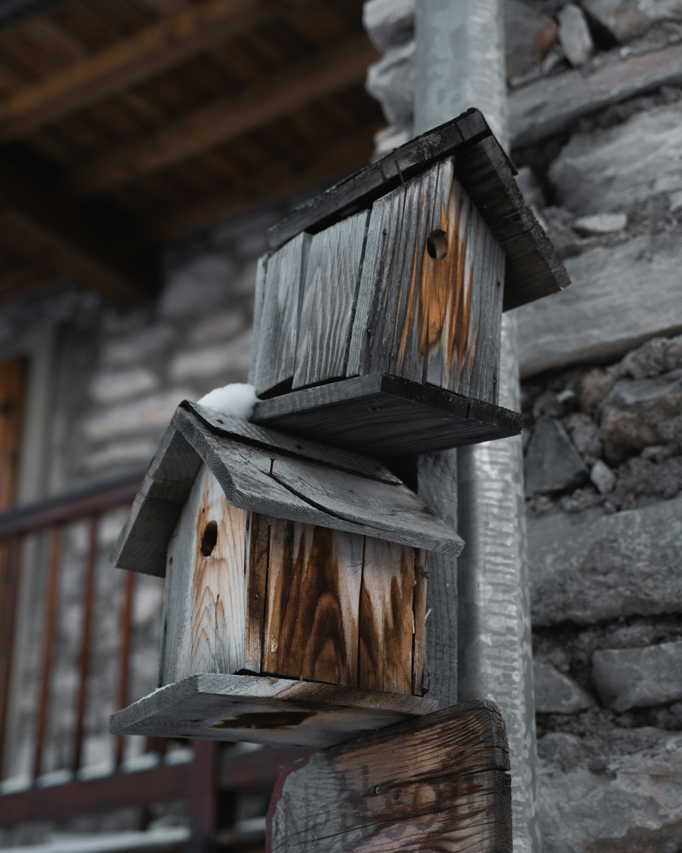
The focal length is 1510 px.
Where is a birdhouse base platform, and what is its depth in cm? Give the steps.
Pixel: (265, 709)
Edge pixels: (112, 714), (436, 707)
Apparent size = sqrt((436 - 112)^2 + (714 - 707)^2) = 324 px
True size: about 21.8 cm
Distance = focal length * true size / apparent size = 1510 * 21.8 / 324 = 101.6 cm
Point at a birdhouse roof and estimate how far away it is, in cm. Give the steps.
Pixel: (270, 488)
Edge pixels: (145, 477), (460, 539)
Apparent size = sqrt((460 - 145)^2 + (539 - 477)^2) = 321 px
True size: about 22.2 cm
Distance = focal length * true size / apparent size = 1510 * 22.2 / 321 = 104.4 cm
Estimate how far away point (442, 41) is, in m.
1.260
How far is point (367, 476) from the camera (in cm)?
108.9
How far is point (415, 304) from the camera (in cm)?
105.0
